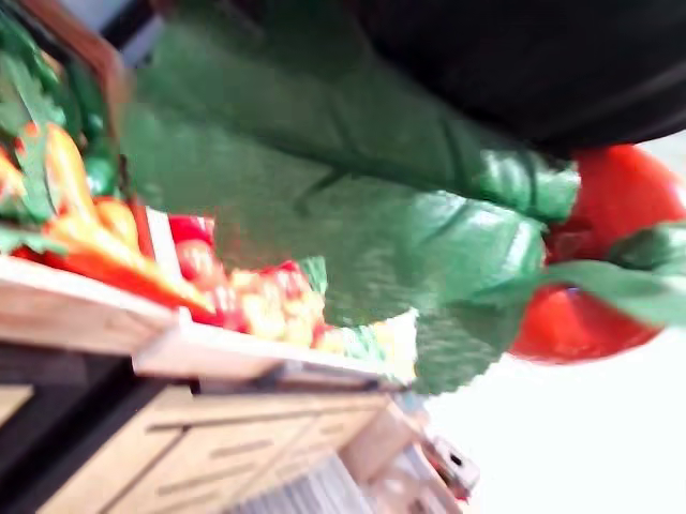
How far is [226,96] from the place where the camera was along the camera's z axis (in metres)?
0.054

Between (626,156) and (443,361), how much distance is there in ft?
0.223

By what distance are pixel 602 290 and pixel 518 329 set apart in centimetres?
1.7

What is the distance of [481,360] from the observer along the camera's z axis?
76 mm

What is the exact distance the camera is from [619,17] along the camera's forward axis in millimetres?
44

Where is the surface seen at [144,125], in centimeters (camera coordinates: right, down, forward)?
(-3.4, -2.3, 5.4)

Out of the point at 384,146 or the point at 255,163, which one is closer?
the point at 384,146

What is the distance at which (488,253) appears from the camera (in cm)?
6.4

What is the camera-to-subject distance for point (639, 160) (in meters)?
0.077

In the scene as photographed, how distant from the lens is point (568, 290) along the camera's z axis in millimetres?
66

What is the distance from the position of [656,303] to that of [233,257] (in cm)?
8.5

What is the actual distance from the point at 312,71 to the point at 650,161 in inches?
3.42

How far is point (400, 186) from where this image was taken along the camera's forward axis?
0.199ft

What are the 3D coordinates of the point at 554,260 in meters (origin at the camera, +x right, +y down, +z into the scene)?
(0.051, -0.001, 0.080)

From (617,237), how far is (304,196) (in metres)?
0.073

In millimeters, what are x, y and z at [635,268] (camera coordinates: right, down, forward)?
(64, 1, 71)

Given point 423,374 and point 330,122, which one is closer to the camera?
point 330,122

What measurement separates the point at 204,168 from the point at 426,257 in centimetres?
4.2

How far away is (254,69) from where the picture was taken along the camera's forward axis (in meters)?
0.052

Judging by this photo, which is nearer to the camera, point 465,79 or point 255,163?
point 465,79

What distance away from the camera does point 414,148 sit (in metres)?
0.062
